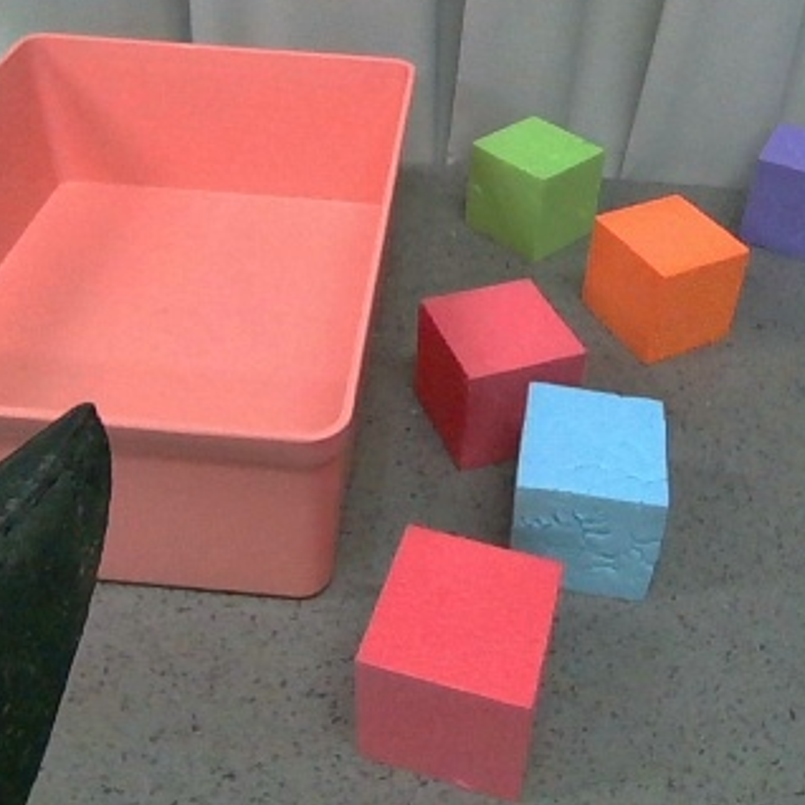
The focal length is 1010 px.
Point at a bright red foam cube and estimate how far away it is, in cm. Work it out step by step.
Location: (459, 636)
Endpoints: (425, 775), (483, 544)
Span in the image = √((483 − 425)² + (775 − 544)²) = 238 px
Actual span ≈ 8.1 cm
Depth = focal length × actual span / span in the image = 1010 × 8.1 / 238 = 34.4 cm
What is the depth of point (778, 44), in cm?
64.9
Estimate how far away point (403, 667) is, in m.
0.326
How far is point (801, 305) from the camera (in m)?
0.613
